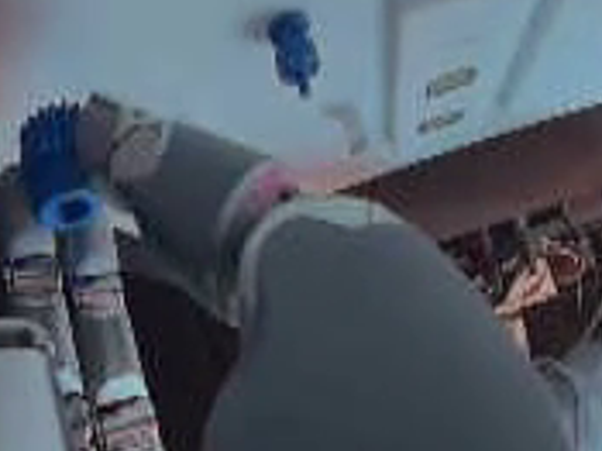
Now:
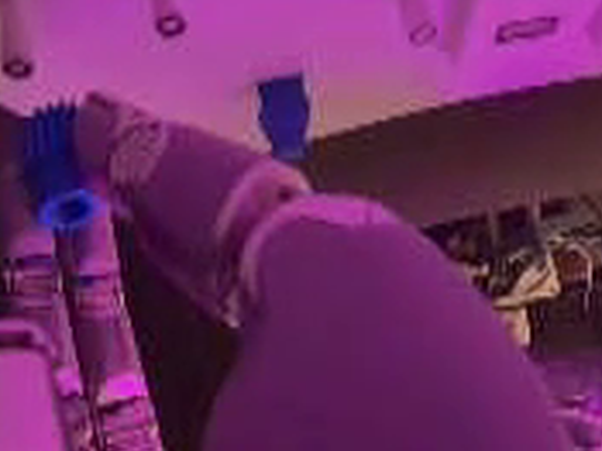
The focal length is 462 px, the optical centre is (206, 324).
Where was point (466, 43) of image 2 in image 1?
[397, 137]
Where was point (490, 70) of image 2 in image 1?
[421, 146]
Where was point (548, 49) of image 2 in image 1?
[464, 127]
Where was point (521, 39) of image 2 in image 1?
[439, 127]
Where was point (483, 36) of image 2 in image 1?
[408, 132]
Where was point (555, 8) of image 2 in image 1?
[458, 106]
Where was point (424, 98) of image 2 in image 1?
[377, 169]
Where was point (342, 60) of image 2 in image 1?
[309, 159]
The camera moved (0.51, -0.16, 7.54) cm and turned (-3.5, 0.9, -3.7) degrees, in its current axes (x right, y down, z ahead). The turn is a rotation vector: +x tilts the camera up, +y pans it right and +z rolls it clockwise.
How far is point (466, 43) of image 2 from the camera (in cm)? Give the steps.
In image 1: (397, 137)
Lens distortion: too large to triangulate
Estimated depth ≈ 14.2 cm
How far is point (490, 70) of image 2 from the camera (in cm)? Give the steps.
In image 1: (421, 146)
Lens distortion: too large to triangulate
Estimated depth ≈ 16.6 cm
